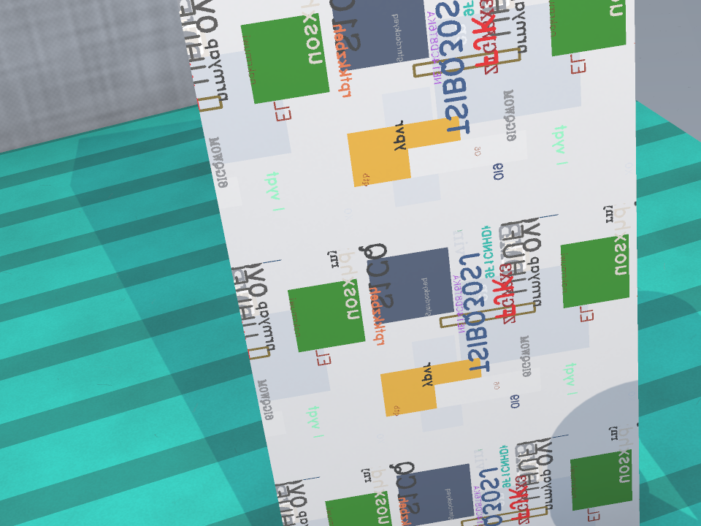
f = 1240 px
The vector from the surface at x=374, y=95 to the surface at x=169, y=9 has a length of 39.1cm.
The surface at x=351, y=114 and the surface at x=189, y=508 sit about 16.5cm from each other.
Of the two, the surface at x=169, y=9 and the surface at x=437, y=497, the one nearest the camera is the surface at x=437, y=497.
